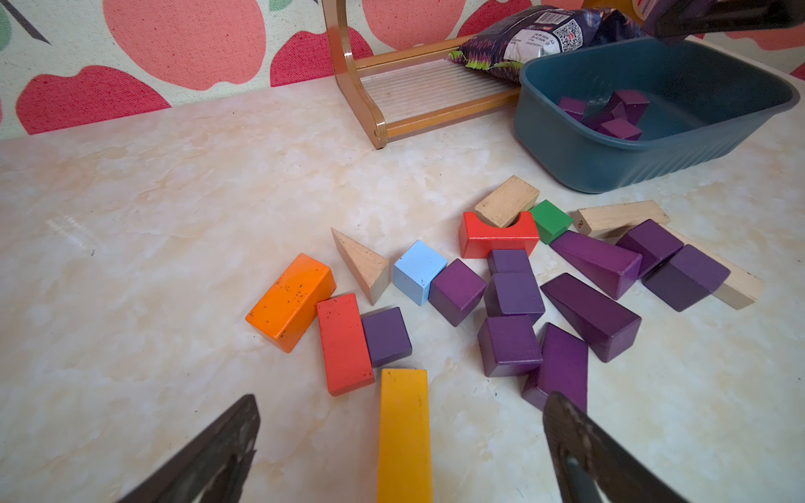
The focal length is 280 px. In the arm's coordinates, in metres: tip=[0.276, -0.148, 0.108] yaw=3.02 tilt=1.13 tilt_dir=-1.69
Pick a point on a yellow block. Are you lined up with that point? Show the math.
Yellow block: at (403, 467)
Where the gripper would land if lowered straight down: (400, 434)
Error right in the image ≈ 0.002 m
Error up in the image ≈ -0.014 m
Image right, in the arm's axes = (cos(yaw), sin(yaw)) = (cos(3.02), sin(3.02)) = (-0.993, 0.121)
Image up, in the arm's axes = (-sin(yaw), cos(yaw)) = (-0.121, -0.993)
Move = error right × image right + error up × image up = 0.002 × (-0.993, 0.121) + (-0.014) × (-0.121, -0.993) = (0.000, 0.014) m
Target = tip + move = (0.276, -0.148) + (0.000, 0.014) = (0.276, -0.134) m
Distance to move = √(0.000² + 0.014²) = 0.014 m
Lined up (within 0.02 m)? 0.014 < 0.02, so yes
